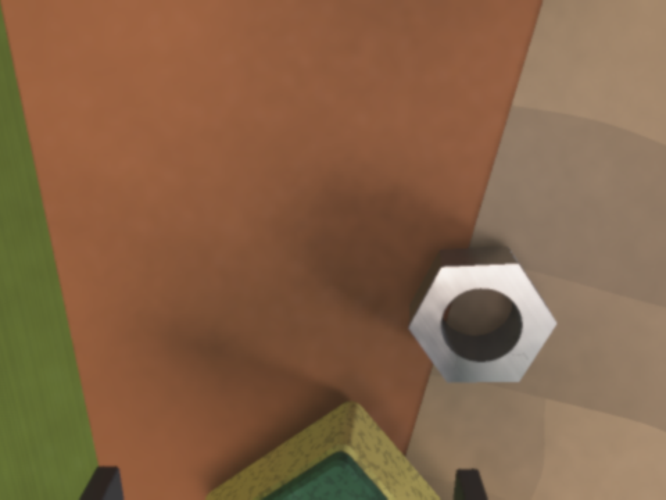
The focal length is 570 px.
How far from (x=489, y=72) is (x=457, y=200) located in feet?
0.111

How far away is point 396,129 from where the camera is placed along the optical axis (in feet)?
0.502

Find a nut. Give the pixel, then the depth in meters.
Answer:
(486,349), 0.156 meters

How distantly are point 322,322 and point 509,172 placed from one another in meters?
0.068

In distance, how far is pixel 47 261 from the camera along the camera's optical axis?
20.38 inches

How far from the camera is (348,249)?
0.538 ft

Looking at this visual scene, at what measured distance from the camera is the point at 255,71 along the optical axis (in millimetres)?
154

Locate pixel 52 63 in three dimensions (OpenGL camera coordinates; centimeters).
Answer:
(-7.9, 5.2, -16.1)

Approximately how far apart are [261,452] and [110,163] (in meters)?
0.102

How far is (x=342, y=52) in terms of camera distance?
0.150 meters

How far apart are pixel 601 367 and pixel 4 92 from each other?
491 mm

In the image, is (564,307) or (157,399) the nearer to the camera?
(564,307)

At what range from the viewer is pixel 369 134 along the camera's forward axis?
0.154 metres

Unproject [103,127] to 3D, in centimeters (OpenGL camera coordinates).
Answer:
(-6.6, 3.5, -16.4)

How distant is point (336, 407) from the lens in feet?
0.586

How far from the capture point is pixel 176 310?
17.7cm

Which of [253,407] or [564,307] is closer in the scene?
[564,307]
